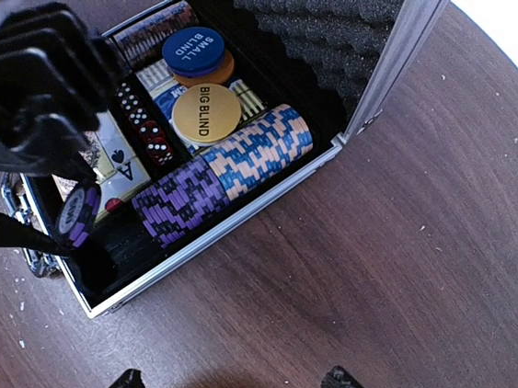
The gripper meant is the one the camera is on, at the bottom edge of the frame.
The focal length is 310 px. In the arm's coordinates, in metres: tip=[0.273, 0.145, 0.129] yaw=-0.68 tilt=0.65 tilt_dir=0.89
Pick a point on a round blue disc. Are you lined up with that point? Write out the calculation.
Round blue disc: at (194, 50)
Spot straight below the gripper: (234, 337)
Error right in the picture ≈ -0.026 m
Error up in the picture ≈ 0.208 m
Picture right, in the arm's axes = (cos(yaw), sin(yaw)) = (cos(-0.68), sin(-0.68)) = (0.778, -0.629)
Picture up, in the arm's axes = (-sin(yaw), cos(yaw)) = (0.629, 0.778)
Move = error right × picture right + error up × picture up = -0.026 × (0.778, -0.629) + 0.208 × (0.629, 0.778) = (0.111, 0.178) m
Target = tip + move = (0.273, 0.145) + (0.111, 0.178) = (0.384, 0.323) m
Distance to move = √(0.111² + 0.178²) = 0.210 m
Lined up (within 0.02 m)? 0.210 ≥ 0.02, so no
